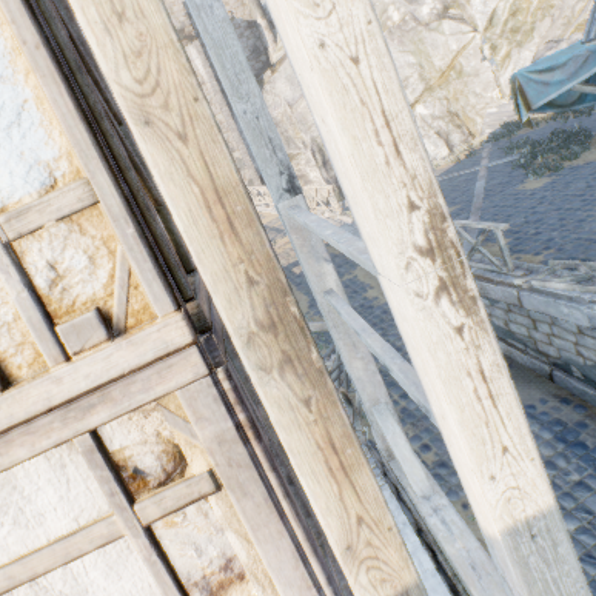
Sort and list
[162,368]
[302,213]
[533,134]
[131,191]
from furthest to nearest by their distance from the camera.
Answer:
[533,134], [302,213], [162,368], [131,191]

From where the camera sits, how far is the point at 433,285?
1.78 metres

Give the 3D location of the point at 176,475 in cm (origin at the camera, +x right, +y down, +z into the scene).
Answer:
(-49, 68, 202)

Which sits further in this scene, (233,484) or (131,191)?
(233,484)

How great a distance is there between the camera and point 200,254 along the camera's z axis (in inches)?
62.5

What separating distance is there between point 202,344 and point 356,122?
968 millimetres

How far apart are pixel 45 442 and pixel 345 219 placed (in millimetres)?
17531

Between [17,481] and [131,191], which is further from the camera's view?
[17,481]

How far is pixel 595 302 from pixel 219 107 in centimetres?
3145

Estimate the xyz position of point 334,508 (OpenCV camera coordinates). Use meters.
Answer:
(0.12, 0.75, 1.96)

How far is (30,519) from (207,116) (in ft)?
5.50

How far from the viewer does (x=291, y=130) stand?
36307 mm

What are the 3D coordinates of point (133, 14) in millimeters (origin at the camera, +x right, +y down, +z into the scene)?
(-495, -850, 1332)

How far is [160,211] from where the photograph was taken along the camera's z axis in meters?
2.16

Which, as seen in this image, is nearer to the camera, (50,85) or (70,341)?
(50,85)

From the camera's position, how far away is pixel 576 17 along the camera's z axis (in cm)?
2462

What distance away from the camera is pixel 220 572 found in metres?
2.18

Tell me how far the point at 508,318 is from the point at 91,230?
9.89 meters

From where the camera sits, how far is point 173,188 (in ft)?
4.94

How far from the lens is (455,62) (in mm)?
29723

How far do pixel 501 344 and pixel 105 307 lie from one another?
10.3 metres

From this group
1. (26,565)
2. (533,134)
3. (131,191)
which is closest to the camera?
(131,191)

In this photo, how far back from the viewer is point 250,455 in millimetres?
2014
